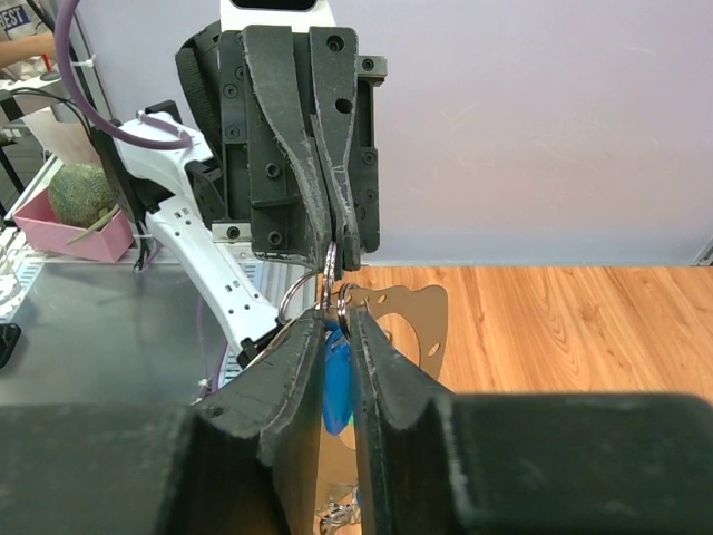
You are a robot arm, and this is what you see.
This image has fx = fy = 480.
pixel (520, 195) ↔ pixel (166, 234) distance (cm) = 55
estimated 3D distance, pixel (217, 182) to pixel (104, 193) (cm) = 53
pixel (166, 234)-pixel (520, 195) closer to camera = pixel (166, 234)
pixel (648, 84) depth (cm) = 66
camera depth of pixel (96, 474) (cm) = 3
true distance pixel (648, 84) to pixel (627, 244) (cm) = 31
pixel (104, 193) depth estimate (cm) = 77
